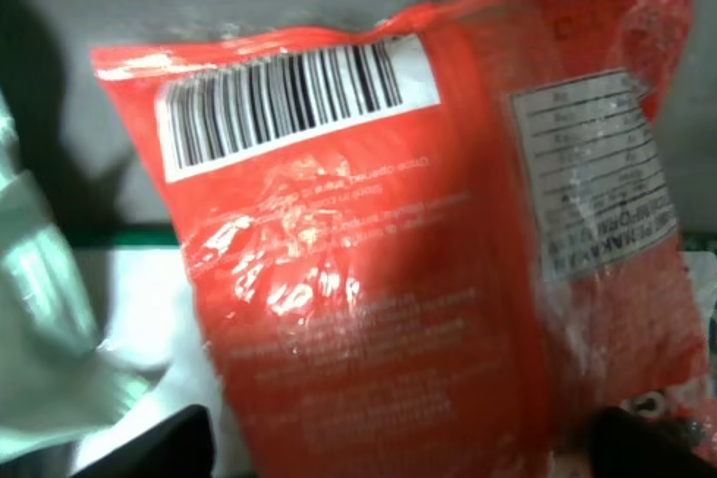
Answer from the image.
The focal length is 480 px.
Lateral shift needed to align the end effector with the pale green packet near (24, 389)? Roughly is fine.
61 mm left
how much do i slide the jaws over and up or down so they're lined up on the red snack bag near (405, 169)
Roughly is fine.
2 mm right; 53 mm up
